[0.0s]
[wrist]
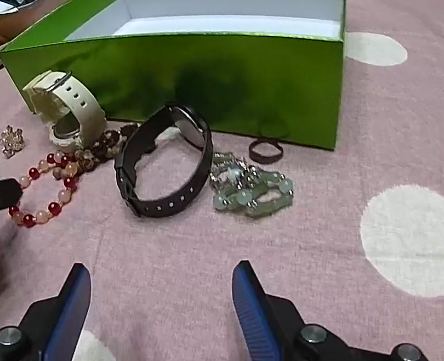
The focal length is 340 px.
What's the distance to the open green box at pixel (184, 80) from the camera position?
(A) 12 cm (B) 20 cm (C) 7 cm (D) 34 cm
B
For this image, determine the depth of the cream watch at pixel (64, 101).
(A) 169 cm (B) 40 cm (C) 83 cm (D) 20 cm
D
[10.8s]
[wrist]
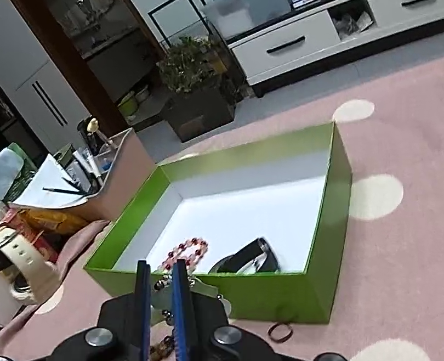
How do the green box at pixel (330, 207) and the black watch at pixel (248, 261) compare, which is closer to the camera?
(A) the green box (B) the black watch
A
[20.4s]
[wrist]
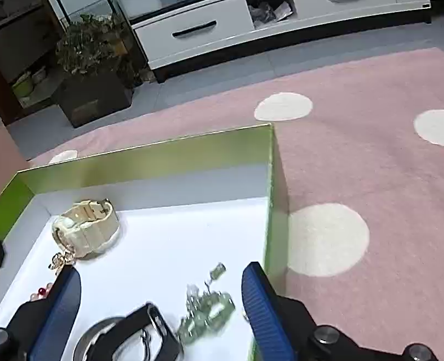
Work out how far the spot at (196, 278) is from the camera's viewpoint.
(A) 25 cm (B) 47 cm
A
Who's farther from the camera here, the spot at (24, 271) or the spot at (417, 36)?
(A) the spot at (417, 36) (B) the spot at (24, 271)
A
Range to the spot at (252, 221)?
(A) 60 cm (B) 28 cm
B
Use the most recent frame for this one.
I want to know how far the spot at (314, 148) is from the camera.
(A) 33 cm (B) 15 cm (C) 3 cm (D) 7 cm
A
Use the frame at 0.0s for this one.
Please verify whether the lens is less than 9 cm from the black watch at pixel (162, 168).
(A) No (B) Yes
A
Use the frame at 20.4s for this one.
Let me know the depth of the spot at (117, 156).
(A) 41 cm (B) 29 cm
B
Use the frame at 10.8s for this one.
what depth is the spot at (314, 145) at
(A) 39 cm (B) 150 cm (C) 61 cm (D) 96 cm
A
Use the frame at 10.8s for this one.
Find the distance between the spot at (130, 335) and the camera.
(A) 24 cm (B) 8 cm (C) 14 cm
B
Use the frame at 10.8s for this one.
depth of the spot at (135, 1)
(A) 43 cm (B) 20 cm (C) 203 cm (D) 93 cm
C
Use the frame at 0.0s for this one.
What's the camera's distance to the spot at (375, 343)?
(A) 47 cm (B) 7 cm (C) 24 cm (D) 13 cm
D
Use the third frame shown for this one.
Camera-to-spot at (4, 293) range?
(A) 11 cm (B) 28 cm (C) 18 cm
B
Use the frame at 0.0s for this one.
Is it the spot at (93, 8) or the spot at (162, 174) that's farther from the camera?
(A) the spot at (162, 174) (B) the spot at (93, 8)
B
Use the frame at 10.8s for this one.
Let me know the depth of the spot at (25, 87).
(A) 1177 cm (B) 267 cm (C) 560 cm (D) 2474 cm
B
